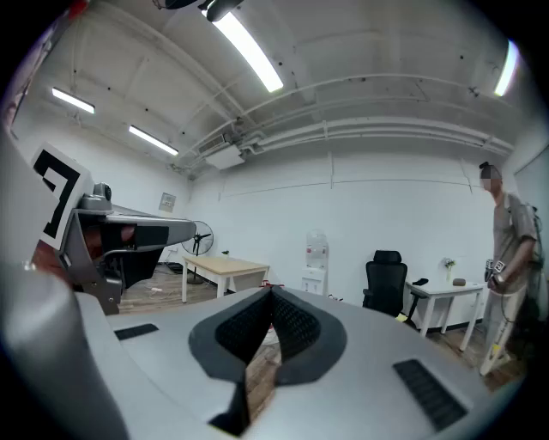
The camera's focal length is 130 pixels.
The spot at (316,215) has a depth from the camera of 188.5 cm.
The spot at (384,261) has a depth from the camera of 124.3 cm.
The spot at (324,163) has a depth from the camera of 198.7 cm.
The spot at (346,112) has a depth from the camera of 177.0 cm.
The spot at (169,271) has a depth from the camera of 274.7 cm.
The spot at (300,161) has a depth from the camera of 221.6 cm.
